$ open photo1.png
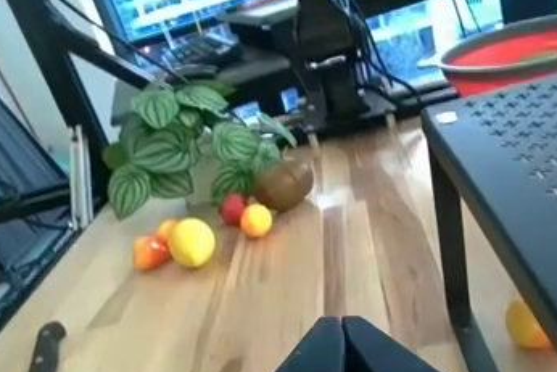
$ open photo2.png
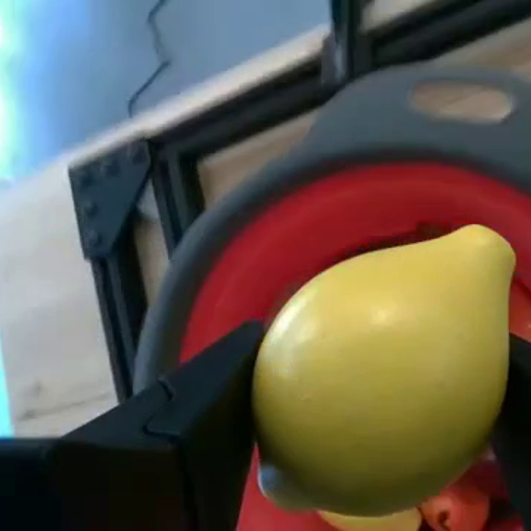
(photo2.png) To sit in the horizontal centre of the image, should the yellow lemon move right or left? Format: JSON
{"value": "left"}

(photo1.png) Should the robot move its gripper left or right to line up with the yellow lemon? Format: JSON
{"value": "left"}

